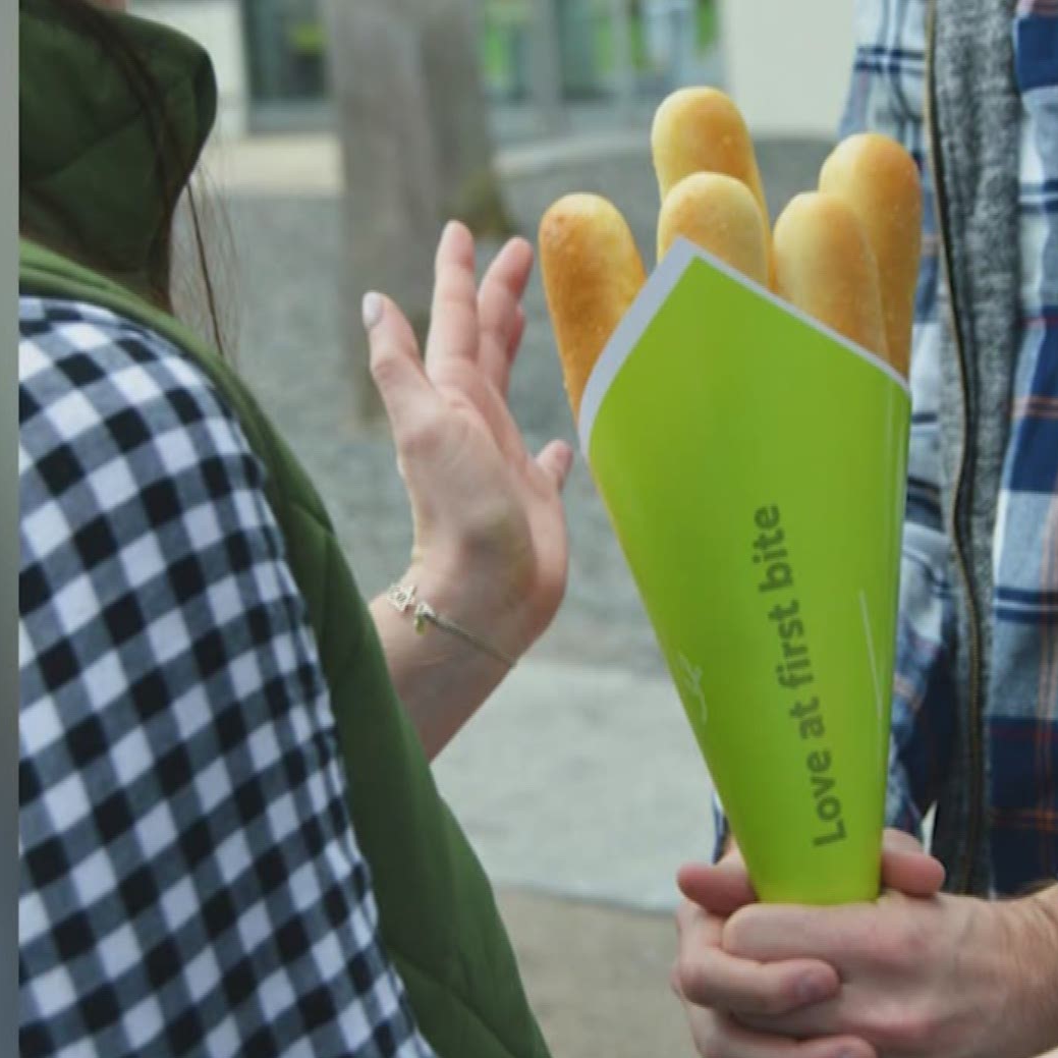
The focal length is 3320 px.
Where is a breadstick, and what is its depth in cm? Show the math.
Location: (884, 224)
Edges: (865, 133), (905, 376)
Size in the image = sqrt((905 - 865)^2 + (376 - 133)^2) = 246 px
True size ≈ 9.6 cm
Distance = focal length * true size / size in the image = 3320 * 9.6 / 246 = 129.6 cm
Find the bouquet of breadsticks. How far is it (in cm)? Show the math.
Location: (759, 464)
Edges: (706, 89), (812, 899)
Size in the image = sqrt((812 - 706)^2 + (899 - 89)^2) = 817 px
True size ≈ 30.6 cm
Distance = focal length * true size / size in the image = 3320 * 30.6 / 817 = 124.3 cm
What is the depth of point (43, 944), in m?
1.16
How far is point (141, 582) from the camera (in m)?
1.15
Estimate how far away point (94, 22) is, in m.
1.23
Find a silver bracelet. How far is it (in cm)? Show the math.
Location: (436, 619)
Edges: (386, 590), (512, 664)
Size in the image = sqrt((512 - 386)^2 + (664 - 590)^2) = 146 px
True size ≈ 6.8 cm
Distance = focal length * true size / size in the image = 3320 * 6.8 / 146 = 154.6 cm
